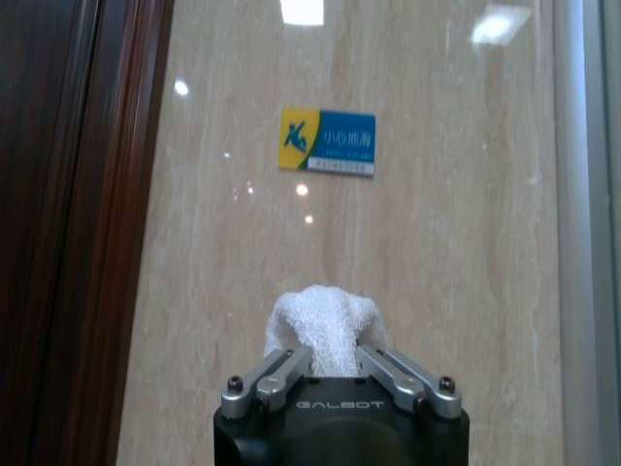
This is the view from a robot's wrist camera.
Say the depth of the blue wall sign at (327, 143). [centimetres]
Roughly 39.2 cm from the viewpoint.
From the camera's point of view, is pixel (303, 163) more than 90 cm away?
Nope.
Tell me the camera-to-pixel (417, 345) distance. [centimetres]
Depth: 37.3 cm.
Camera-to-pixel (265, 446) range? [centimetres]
Depth: 10.3 cm.
